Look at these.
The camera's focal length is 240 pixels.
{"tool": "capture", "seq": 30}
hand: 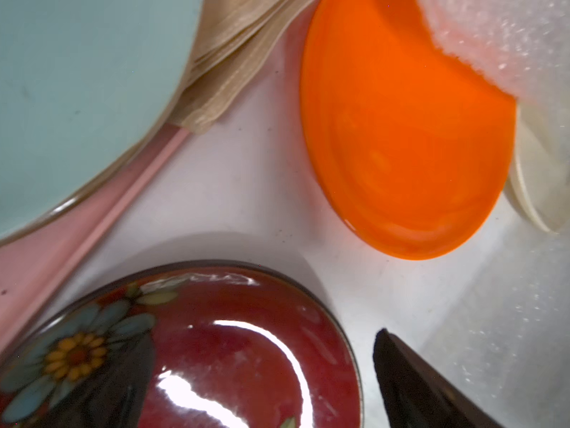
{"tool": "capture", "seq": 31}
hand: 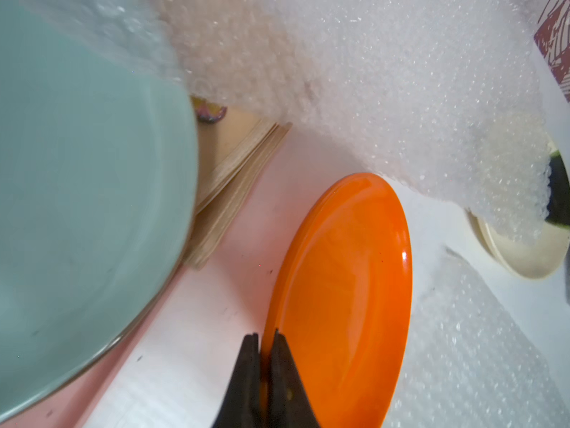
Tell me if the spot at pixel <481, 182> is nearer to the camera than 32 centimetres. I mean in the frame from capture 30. Yes
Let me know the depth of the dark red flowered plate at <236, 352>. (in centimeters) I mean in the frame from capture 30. The depth is 10.6 centimetres.
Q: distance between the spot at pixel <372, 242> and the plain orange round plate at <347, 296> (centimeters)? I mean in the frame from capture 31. Approximately 3.7 centimetres.
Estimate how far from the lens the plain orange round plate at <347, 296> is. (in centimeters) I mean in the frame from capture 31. The depth is 14.8 centimetres.
